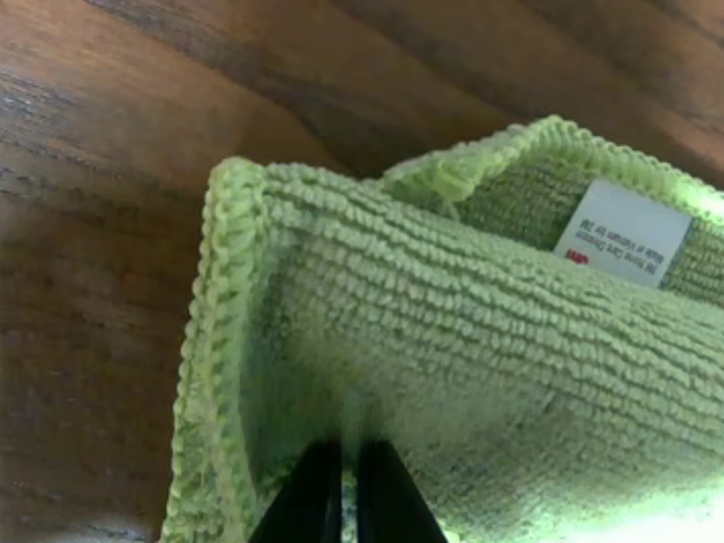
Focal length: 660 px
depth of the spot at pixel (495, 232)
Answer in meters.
~0.096m
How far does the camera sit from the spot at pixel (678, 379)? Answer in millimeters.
~98mm
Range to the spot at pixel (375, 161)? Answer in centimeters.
~9.1cm
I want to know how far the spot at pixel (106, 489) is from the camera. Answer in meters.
~0.090m
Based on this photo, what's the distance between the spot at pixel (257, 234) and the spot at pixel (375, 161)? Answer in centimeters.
~2.2cm
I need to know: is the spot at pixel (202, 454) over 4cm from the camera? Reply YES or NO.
YES
